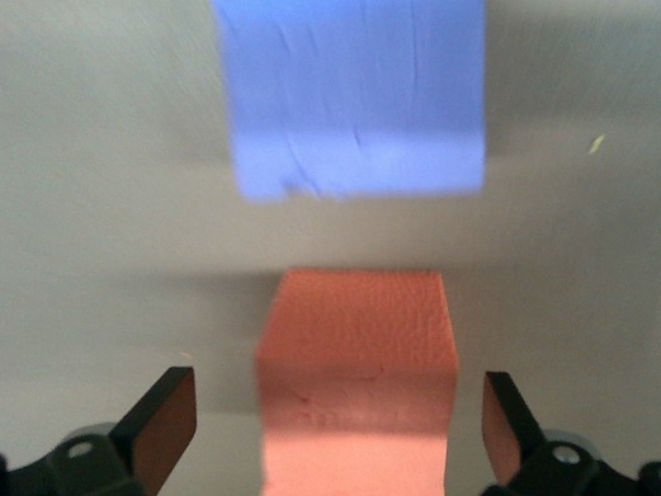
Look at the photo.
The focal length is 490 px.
From the fingertips, the nearer of the orange block @ (357,354) and the purple-blue cube @ (350,24) is the orange block.
